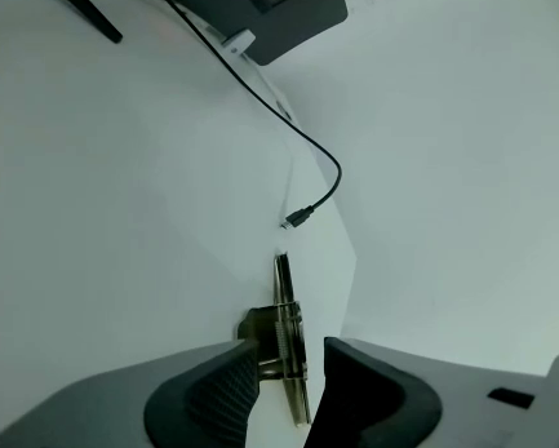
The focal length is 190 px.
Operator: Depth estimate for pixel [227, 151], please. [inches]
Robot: 8.1 in.
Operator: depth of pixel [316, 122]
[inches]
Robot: 24.4 in.
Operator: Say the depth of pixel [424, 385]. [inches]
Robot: 1.5 in.
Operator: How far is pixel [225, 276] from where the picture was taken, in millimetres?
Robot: 142 mm.
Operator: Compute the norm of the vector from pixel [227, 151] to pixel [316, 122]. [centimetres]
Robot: 52.2 cm.
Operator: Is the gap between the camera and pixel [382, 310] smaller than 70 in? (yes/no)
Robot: Yes.
